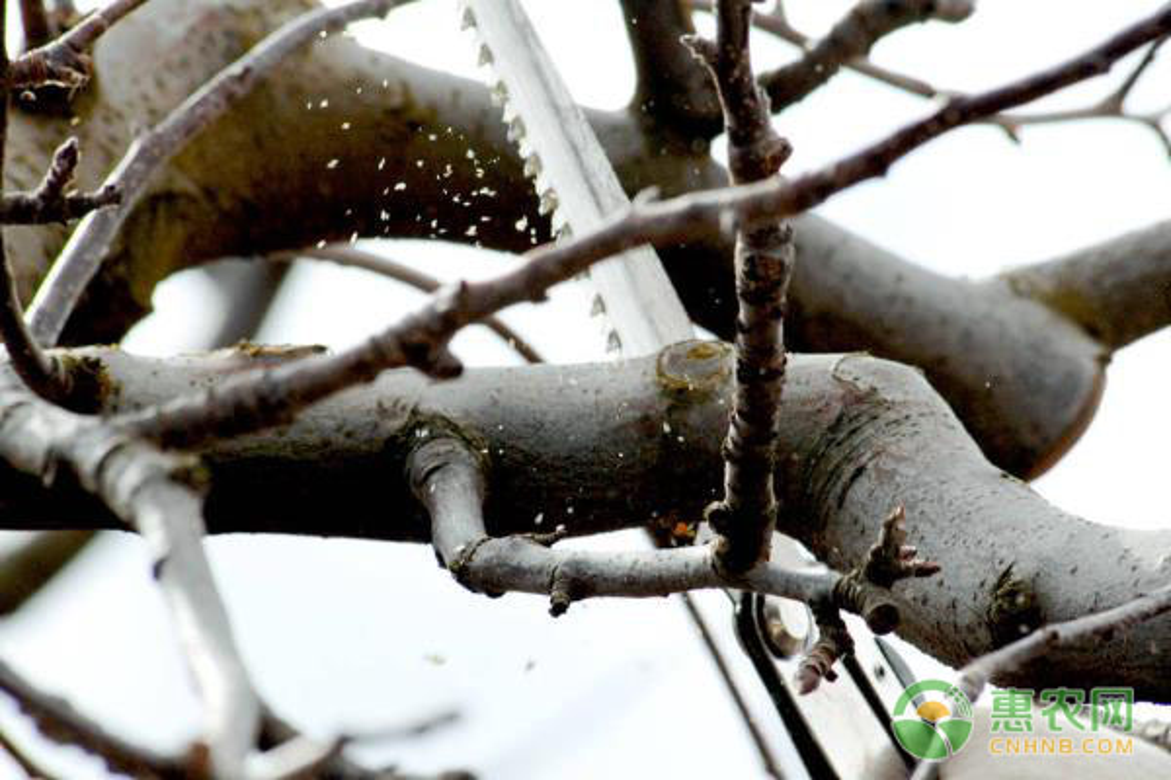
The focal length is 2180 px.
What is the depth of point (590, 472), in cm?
92.2
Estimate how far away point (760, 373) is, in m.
0.729
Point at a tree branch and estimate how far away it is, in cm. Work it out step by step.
Location: (582, 568)
Opposite edges: (414, 494), (894, 623)
Apparent span = √((894 − 414)² + (623 − 494)²) = 497 px
Physical span ≈ 18.0 cm
Distance from the camera = focal length × physical span / apparent span = 2180 × 18.0 / 497 = 79.0 cm
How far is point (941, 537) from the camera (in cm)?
86.1
